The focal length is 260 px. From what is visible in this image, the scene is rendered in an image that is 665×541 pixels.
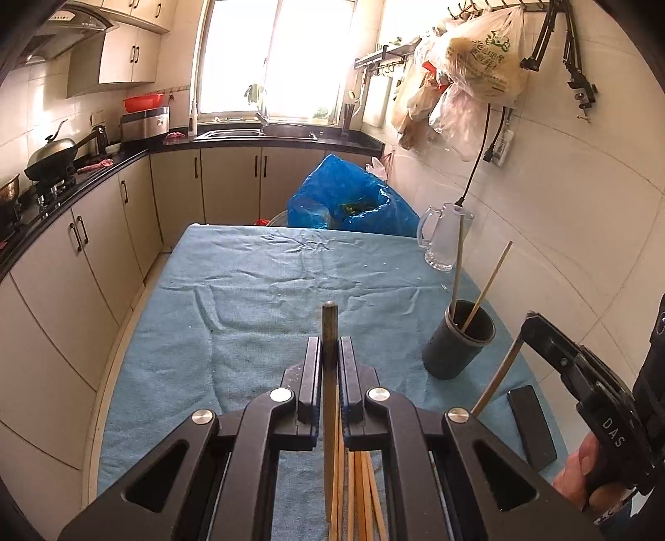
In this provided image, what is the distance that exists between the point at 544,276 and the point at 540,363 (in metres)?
0.21

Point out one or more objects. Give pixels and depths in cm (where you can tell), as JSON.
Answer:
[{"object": "black phone", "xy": [531, 428]}, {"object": "blue-clothed table", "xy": [249, 291], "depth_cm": 43.1}, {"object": "glass mug", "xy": [444, 237]}, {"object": "blue plastic bag", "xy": [348, 199], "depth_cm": 89.1}, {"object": "dark round cup", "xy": [459, 345], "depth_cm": 30.1}]

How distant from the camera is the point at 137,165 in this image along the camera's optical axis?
1.02 meters

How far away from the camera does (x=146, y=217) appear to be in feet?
4.08

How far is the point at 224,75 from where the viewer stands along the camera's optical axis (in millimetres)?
1391

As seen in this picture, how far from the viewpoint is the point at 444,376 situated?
0.34 metres

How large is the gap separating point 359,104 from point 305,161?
0.69 m

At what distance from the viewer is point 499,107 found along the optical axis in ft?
1.64

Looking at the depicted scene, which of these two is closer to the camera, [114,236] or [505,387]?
[505,387]

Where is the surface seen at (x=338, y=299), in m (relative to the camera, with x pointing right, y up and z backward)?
(0.016, -0.036, -0.456)

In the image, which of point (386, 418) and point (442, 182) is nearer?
point (386, 418)

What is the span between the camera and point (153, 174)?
1218 millimetres

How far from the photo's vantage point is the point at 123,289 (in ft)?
3.38

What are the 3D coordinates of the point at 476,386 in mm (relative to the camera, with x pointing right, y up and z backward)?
(238, -175, -339)

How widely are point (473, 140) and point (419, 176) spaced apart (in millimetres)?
406

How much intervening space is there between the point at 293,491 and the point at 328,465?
6.29 inches

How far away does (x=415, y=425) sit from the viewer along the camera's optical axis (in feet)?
0.21

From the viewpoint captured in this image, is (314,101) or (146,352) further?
(314,101)
